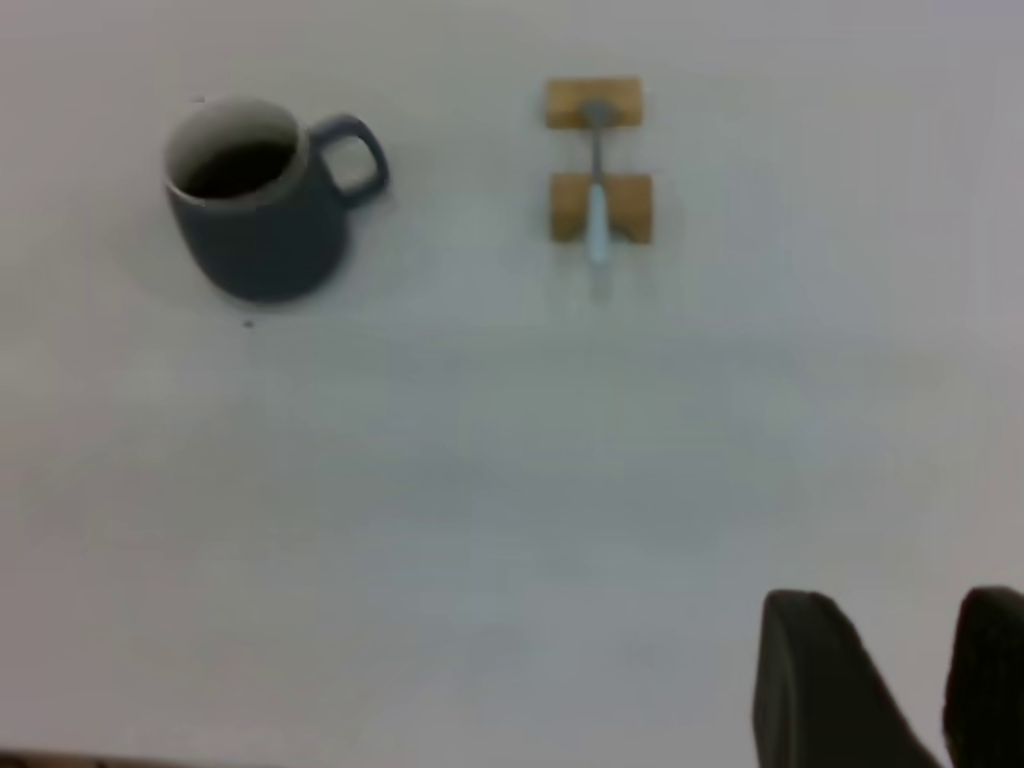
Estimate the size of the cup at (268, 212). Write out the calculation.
Real size ≈ 11.3 cm
Edges: (253, 301), (287, 111)
Size in pixels = √((287 − 253)² + (301 − 111)²) = 193 px
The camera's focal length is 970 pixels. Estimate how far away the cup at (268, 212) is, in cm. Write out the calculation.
Depth = focal length × real size / size in pixels = 970 × 11.3 / 193 = 56.8 cm
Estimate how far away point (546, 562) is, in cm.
50.1
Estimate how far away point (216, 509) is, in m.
0.527
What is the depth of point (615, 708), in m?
0.463
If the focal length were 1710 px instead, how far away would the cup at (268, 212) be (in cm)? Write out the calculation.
Depth = focal length × real size / size in pixels = 1710 × 11.3 / 193 = 100.1 cm
